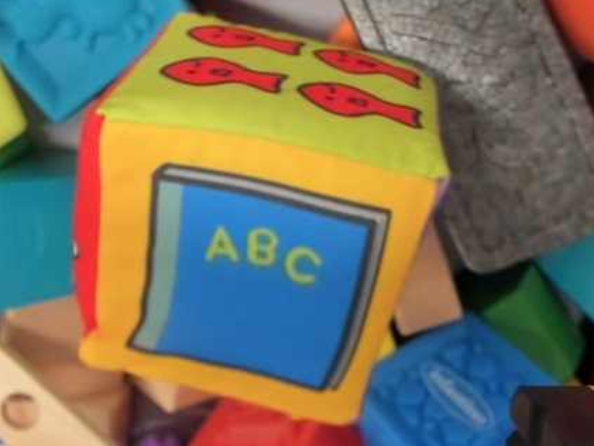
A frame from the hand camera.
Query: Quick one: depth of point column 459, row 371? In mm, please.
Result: I'd say 249 mm.
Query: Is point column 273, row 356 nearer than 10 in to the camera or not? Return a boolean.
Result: true
